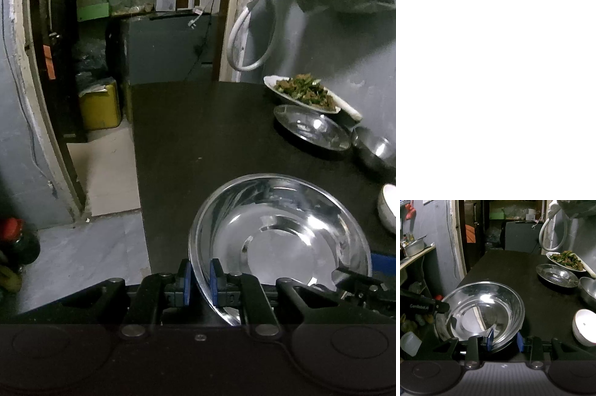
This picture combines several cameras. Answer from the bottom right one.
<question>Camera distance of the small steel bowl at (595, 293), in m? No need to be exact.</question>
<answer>Roughly 0.25 metres</answer>
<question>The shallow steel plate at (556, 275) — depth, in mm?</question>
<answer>Roughly 368 millimetres</answer>
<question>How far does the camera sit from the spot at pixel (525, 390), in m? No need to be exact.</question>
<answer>Roughly 0.03 metres</answer>
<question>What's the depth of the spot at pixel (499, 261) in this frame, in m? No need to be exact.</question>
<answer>Roughly 0.45 metres</answer>
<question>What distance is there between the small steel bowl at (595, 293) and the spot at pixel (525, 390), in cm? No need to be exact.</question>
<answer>Roughly 37 centimetres</answer>
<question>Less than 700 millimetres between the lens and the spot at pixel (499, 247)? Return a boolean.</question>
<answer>False</answer>
